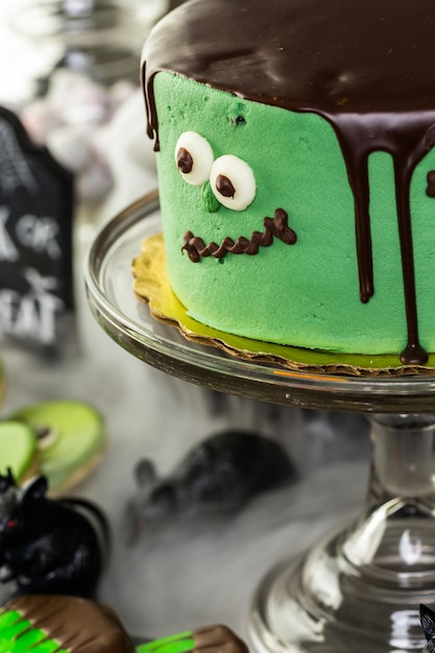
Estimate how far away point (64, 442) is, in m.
1.00
